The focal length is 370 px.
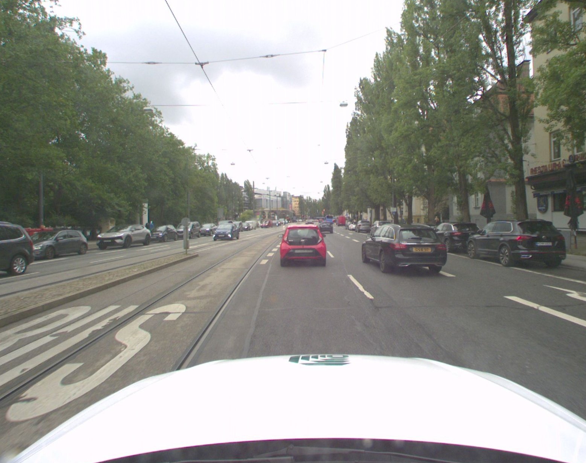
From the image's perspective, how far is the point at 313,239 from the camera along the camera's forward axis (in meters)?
12.2

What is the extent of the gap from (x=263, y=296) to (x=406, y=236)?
4.36 meters

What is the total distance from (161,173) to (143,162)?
9.11ft

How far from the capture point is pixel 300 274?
38.6 ft

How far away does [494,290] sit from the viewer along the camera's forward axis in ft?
26.3

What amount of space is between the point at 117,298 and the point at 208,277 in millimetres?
3013

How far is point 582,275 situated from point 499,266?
8.19 feet

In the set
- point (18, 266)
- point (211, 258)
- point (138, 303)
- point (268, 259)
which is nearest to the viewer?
point (138, 303)

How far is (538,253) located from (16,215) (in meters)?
37.7

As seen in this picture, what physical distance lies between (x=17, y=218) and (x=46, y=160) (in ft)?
44.0

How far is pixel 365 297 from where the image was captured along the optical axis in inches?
293

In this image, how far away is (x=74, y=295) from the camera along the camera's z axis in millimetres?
7698

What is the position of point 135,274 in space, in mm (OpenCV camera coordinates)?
(-4379, 1168, 10603)

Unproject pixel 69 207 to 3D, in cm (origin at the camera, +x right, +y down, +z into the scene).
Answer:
(-2509, -282, 4286)

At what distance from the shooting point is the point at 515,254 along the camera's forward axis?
11.7m

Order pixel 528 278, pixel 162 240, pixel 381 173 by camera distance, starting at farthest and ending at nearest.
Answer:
pixel 381 173
pixel 162 240
pixel 528 278

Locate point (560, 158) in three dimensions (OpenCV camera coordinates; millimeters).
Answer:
(20309, -5477, 26283)

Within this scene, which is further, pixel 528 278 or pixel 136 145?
pixel 136 145

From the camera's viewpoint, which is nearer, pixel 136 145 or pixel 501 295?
pixel 501 295

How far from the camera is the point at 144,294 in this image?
830cm

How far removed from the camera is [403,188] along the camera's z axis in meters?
38.2

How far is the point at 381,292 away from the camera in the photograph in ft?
25.7

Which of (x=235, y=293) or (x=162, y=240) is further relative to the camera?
(x=162, y=240)
